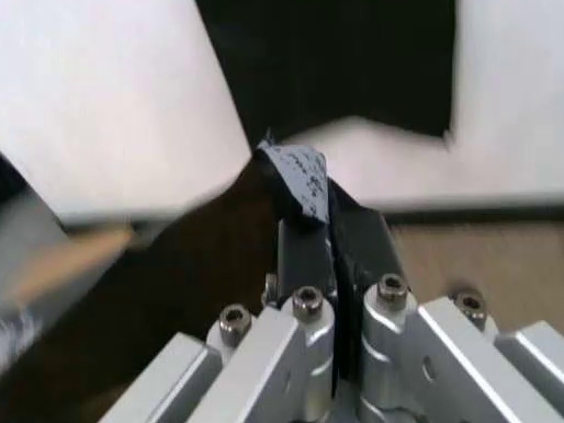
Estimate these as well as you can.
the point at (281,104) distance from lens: 52.7 centimetres
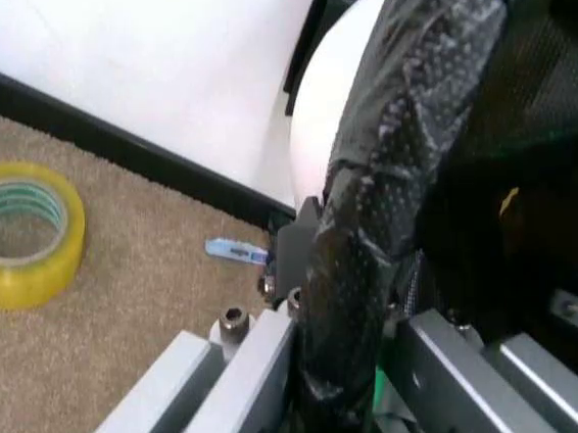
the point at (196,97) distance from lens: 43.7 centimetres
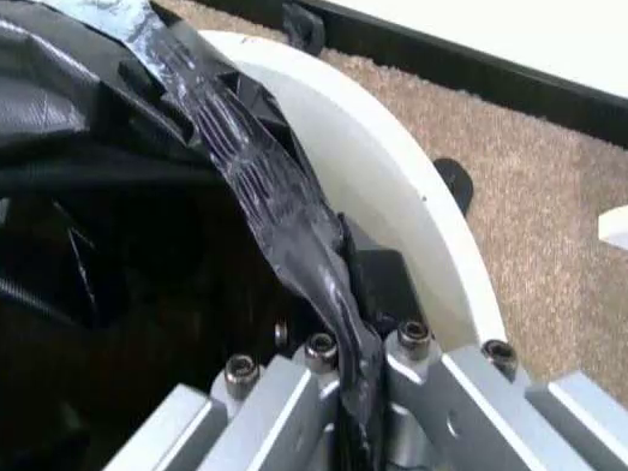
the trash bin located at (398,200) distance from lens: 20.2 centimetres
